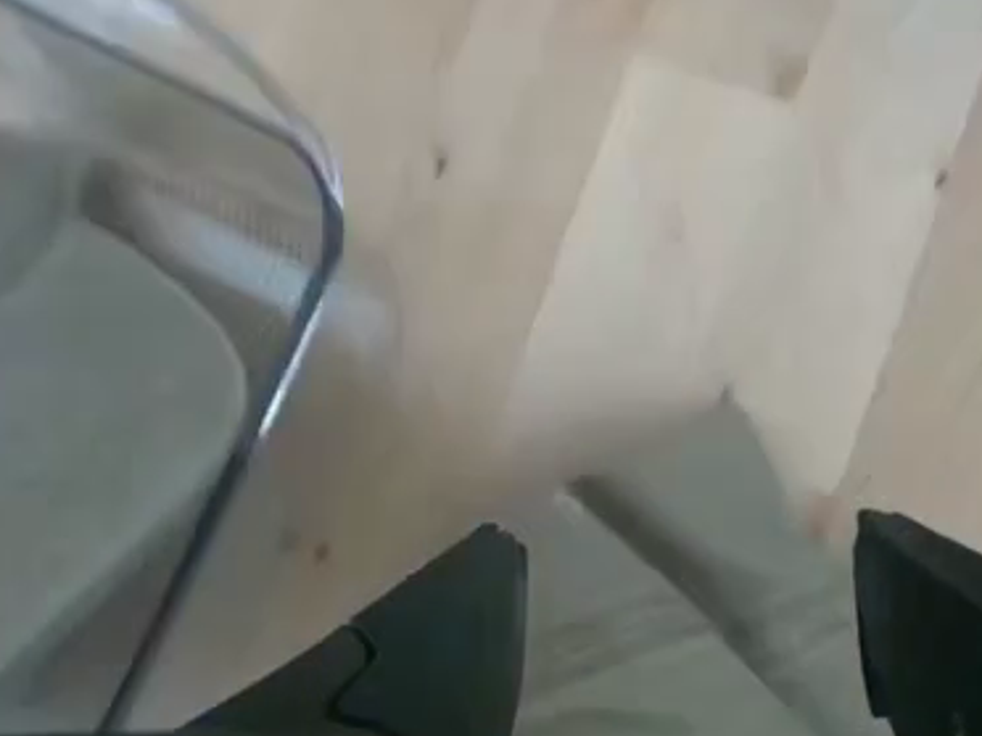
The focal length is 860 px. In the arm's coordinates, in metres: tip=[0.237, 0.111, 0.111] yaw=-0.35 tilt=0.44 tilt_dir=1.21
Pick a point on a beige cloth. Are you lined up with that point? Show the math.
Beige cloth: pixel (674, 605)
Spot straight below the gripper: (646, 503)
Error right in the picture ≈ 0.005 m
Error up in the picture ≈ -0.022 m
Picture right, in the arm's axes = (cos(yaw), sin(yaw)) = (cos(-0.35), sin(-0.35)) = (0.939, -0.343)
Picture up, in the arm's axes = (-sin(yaw), cos(yaw)) = (0.343, 0.939)
Move = error right × picture right + error up × picture up = 0.005 × (0.939, -0.343) + (-0.022) × (0.343, 0.939) = (-0.003, -0.022) m
Goal = tip + move = (0.237, 0.111) + (-0.003, -0.022) = (0.234, 0.089) m
Length of the move = √((-0.003)² + (-0.022)²) = 0.022 m
Lined up (within 0.02 m)? 0.022 ≥ 0.02, so no
